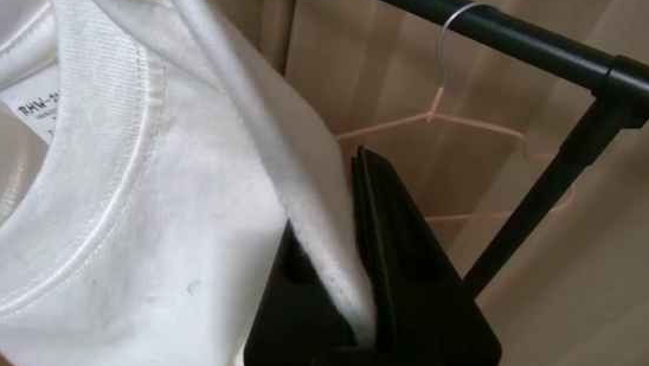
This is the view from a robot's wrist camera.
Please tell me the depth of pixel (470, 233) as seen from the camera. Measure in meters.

approx. 0.593 m

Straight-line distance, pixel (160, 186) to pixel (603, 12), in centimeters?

approx. 44.9 cm

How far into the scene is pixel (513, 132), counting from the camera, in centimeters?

approx. 49.3 cm

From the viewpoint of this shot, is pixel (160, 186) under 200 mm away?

yes

